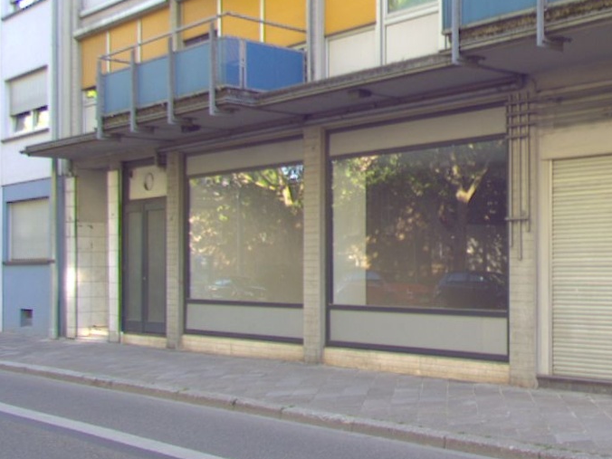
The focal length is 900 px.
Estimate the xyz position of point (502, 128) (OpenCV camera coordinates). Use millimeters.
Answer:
(2350, -1192, 10695)

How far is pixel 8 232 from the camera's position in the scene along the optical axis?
2290 centimetres

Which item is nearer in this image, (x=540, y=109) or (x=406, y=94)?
(x=540, y=109)

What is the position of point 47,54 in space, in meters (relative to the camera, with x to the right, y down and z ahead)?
(-5.33, -3.60, 20.90)

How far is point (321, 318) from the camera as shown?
1330 centimetres

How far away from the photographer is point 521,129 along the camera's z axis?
33.7ft

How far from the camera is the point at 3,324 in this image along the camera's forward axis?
75.0ft

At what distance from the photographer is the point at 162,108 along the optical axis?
1414 centimetres

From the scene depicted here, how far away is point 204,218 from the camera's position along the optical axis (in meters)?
16.8

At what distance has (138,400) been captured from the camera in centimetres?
1199

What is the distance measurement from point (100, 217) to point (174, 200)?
13.0ft

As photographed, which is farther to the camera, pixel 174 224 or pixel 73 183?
pixel 73 183

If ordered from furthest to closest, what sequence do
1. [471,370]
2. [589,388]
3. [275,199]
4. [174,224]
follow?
[275,199] → [174,224] → [471,370] → [589,388]

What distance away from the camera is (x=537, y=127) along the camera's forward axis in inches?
399

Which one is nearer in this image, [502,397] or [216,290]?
[502,397]

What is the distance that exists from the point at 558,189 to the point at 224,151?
697cm

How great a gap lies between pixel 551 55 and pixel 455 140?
2.27 m

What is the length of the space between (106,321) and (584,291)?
41.7 ft

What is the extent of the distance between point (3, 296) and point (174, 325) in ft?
25.9

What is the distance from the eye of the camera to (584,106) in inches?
381

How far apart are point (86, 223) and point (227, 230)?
4.14 metres

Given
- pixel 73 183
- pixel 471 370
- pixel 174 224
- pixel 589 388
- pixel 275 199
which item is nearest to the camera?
pixel 589 388

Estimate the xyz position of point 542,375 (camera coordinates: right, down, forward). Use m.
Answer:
(2.70, 1.63, 10.05)
